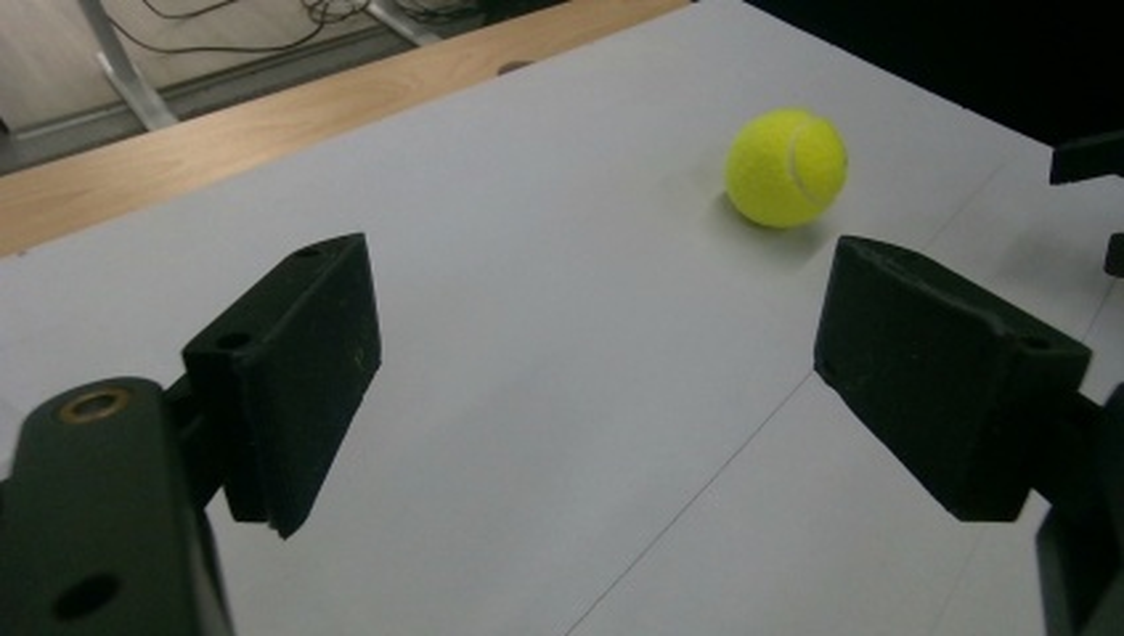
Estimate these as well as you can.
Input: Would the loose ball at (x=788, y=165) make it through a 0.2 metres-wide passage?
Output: yes
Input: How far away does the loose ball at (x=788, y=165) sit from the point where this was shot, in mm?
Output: Approximately 305 millimetres.
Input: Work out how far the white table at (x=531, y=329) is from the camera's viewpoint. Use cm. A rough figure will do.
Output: Somewhere near 28 centimetres.
